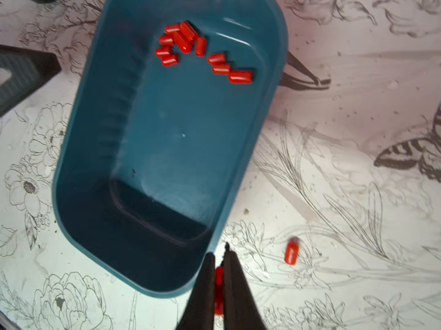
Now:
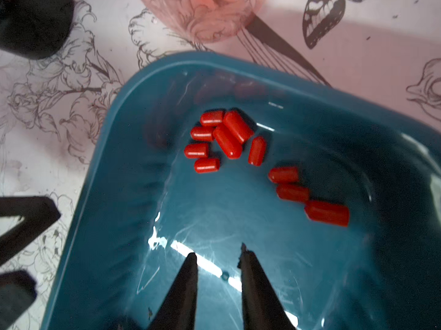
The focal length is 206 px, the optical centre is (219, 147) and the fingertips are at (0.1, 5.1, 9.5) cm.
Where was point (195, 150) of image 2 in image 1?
[162, 51]
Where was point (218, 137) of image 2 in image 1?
[176, 38]
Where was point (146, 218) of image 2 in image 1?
[129, 101]
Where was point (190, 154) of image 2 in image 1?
[158, 54]
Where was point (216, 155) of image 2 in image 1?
[175, 54]
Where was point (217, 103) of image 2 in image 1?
[176, 17]
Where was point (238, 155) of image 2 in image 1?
[189, 50]
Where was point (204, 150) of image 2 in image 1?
[168, 50]
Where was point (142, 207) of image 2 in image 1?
[126, 91]
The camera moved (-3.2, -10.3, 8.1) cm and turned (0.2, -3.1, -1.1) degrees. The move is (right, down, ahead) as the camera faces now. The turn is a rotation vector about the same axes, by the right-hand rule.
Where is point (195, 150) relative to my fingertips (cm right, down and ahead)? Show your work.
Same point in image 1: (162, 51)
Lens distortion: small, but non-square pixels can throw off triangulation
Depth by eye: about 15.1 cm
Right of the camera = (x - centre x) * depth / focal length = (195 - 219) * 15.1 / 206 = -1.8 cm
Down from the camera = (y - centre y) * depth / focal length = (150 - 147) * 15.1 / 206 = 0.2 cm
Offset = (right, down, depth) - fingertips = (-1.8, 0.2, 15.1) - (0.1, 5.1, 9.5) = (-1.9, -4.9, 5.6) cm
Between the fingers? no
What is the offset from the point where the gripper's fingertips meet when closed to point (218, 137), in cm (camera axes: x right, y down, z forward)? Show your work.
Same point in image 1: (176, 38)
Lens distortion: small, but non-square pixels can throw off triangulation
Depth by eye: about 14.3 cm
Right of the camera = (x - centre x) * depth / focal length = (218 - 219) * 14.3 / 206 = -0.1 cm
Down from the camera = (y - centre y) * depth / focal length = (137 - 147) * 14.3 / 206 = -0.7 cm
Offset = (right, down, depth) - fingertips = (-0.1, -0.7, 14.3) - (0.1, 5.1, 9.5) = (-0.2, -5.8, 4.8) cm
Between the fingers? no
